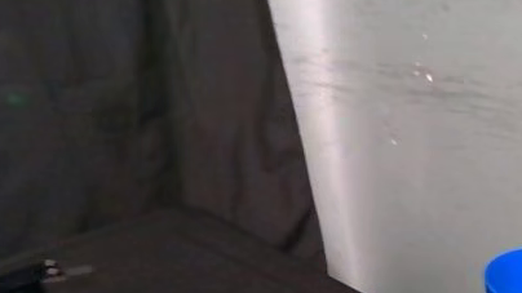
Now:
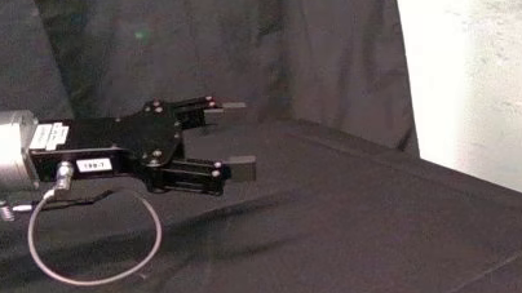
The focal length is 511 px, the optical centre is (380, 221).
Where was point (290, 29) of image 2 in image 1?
[174, 113]
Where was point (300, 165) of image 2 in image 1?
[181, 280]
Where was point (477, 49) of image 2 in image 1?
[372, 127]
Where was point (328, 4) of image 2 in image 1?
[215, 86]
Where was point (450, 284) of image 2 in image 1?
out of view
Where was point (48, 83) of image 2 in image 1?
out of view
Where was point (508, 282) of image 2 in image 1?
out of view
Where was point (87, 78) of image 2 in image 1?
out of view
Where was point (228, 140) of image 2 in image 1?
[107, 239]
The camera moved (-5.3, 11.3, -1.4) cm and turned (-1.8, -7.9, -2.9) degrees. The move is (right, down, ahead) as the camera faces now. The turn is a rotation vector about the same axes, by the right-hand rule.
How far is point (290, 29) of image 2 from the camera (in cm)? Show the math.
In image 1: (174, 113)
Lens distortion: small
Without the rotation = (174, 113) rotated by (1.8, 7.9, 2.9) degrees = (257, 93)
Parallax in y = 93 - 29 = 64 px
Pixels from centre = 93 - 221 = -128 px
Depth = (focal length × move down - pixels from centre × move ahead) / parallax = (511 × 11.3 - (-128) × (-1.4)) / 64 = (5774.3 - 179.2) / 64 = 5595.1 / 64 = 87.4 cm
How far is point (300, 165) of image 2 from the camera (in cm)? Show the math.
In image 1: (181, 280)
Lens distortion: small
Without the rotation = (181, 280) rotated by (1.8, 7.9, 2.9) degrees = (257, 254)
Parallax in y = 254 - 165 = 89 px
Pixels from centre = 254 - 221 = 33 px
Depth = (focal length × move down - pixels from centre × move ahead) / parallax = (511 × 11.3 - 33 × (-1.4)) / 89 = (5774.3 - (-46.2)) / 89 = 5820.5 / 89 = 65.4 cm
